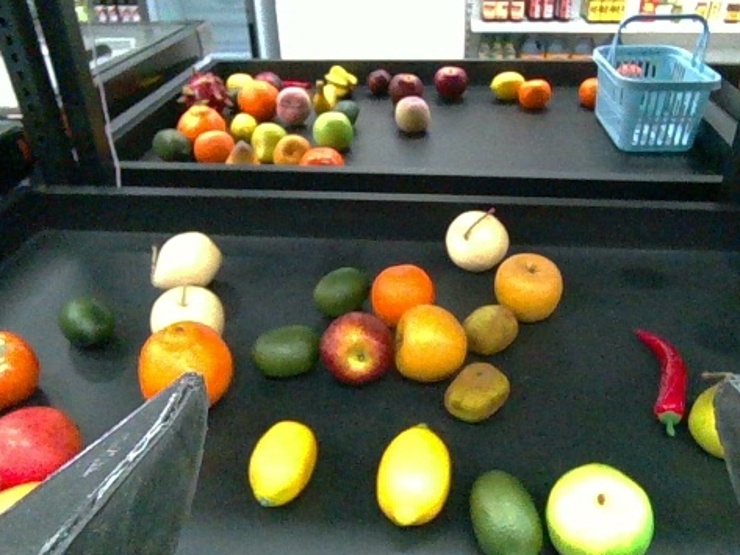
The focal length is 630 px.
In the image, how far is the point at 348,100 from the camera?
1.670 m

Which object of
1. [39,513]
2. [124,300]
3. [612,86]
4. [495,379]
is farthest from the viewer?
[612,86]

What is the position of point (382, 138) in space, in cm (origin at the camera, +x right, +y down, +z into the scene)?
(3.2, -34.6, 153.8)

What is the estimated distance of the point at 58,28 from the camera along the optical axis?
94.8 cm

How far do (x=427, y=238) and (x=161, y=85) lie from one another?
118.2 centimetres

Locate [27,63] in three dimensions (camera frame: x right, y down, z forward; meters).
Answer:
(-0.507, -0.319, 0.937)

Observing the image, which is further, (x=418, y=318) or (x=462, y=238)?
(x=462, y=238)

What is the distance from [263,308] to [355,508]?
0.361 m

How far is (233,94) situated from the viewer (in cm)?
170.5

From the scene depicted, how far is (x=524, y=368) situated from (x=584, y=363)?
2.94 inches

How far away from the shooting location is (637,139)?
4.652ft

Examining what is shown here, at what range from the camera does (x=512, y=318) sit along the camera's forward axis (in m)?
0.778

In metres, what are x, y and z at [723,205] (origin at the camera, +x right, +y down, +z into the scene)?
(0.570, -0.116, 0.965)

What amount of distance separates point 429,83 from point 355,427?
4.947ft

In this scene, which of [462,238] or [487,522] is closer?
[487,522]

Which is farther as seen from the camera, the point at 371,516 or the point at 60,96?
the point at 60,96

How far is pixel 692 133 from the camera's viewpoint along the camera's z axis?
4.599ft

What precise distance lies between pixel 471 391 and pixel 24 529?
613 millimetres

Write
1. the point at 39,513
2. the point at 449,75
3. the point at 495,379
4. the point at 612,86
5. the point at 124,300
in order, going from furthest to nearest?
the point at 449,75, the point at 612,86, the point at 124,300, the point at 495,379, the point at 39,513

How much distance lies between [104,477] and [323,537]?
526 millimetres

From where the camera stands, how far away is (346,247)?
1013 millimetres

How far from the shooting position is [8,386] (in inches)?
27.17

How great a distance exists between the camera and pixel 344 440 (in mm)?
654
